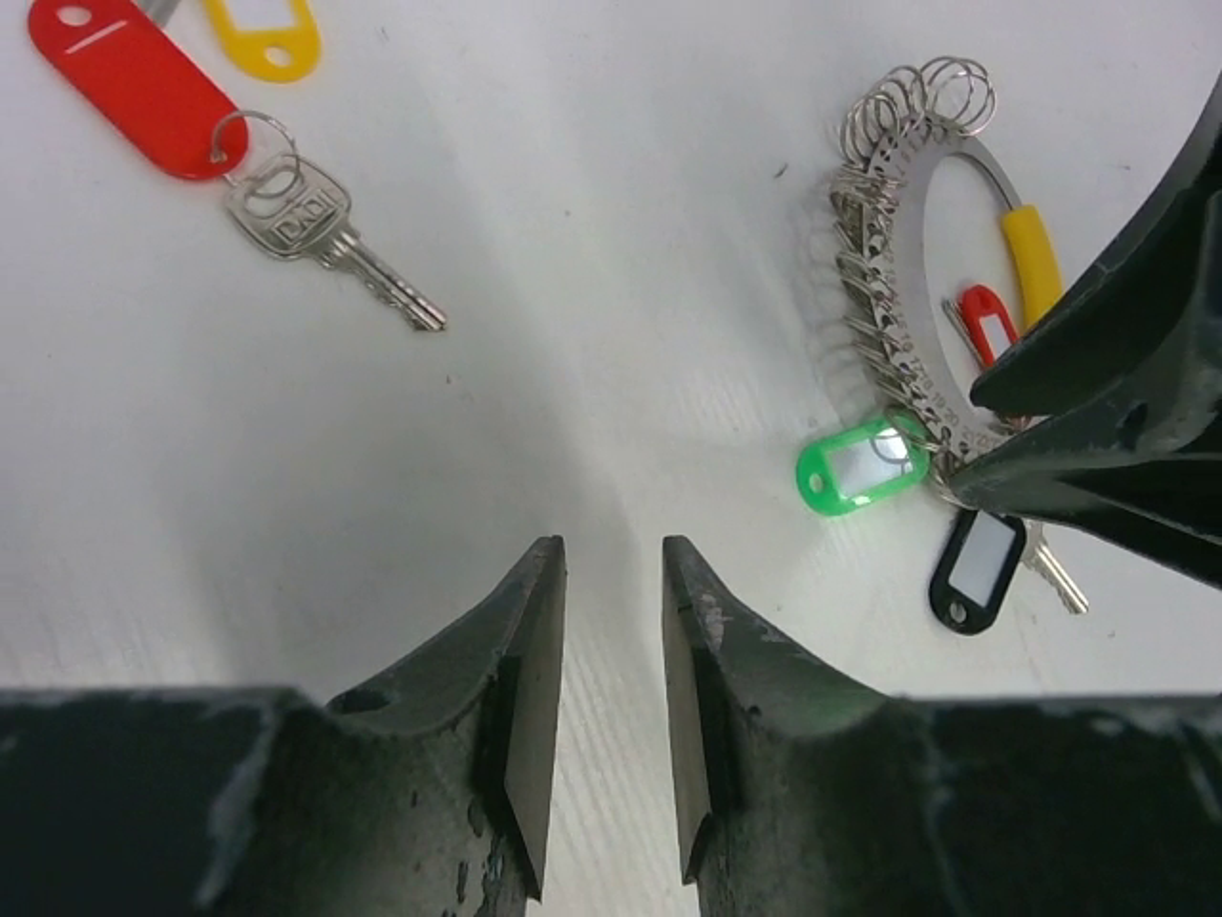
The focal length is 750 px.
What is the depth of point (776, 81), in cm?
24.2
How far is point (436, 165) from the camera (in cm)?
18.4
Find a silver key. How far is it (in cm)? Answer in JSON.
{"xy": [1037, 554], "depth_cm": 24.6}
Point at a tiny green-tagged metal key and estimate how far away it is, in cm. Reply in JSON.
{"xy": [850, 469], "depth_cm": 21.8}
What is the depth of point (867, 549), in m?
0.217
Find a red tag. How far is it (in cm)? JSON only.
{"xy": [111, 52], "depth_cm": 15.5}
